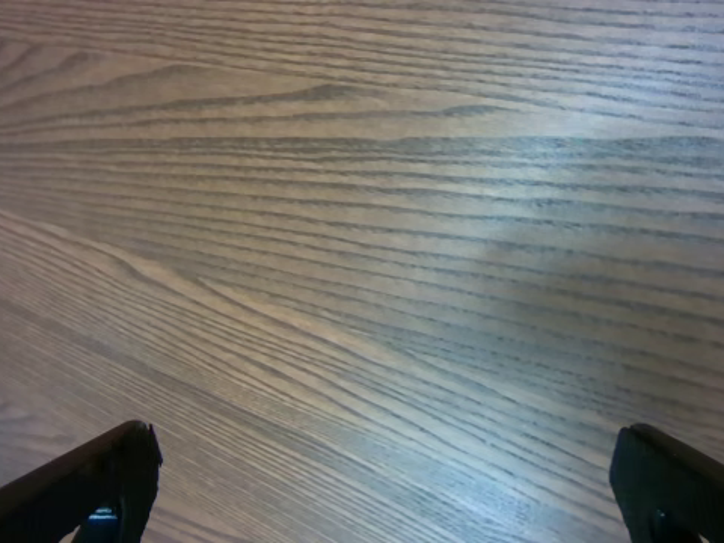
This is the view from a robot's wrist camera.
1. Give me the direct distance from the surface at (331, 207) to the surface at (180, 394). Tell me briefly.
Taking depth into account, the surface at (331, 207) and the surface at (180, 394) are 6.7 inches apart.
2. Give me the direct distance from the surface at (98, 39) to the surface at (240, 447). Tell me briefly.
Taking depth into account, the surface at (98, 39) and the surface at (240, 447) are 10.4 inches apart.
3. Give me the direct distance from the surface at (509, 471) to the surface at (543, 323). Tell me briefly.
Taking depth into account, the surface at (509, 471) and the surface at (543, 323) are 3.0 inches apart.
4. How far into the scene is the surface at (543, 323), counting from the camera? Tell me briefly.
In this image, the depth of the surface at (543, 323) is roughly 8.3 inches.
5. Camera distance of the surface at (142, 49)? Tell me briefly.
The z-distance from the camera to the surface at (142, 49) is 11.4 inches.
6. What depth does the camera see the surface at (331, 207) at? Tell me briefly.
From the lens, the surface at (331, 207) is about 9.8 inches away.
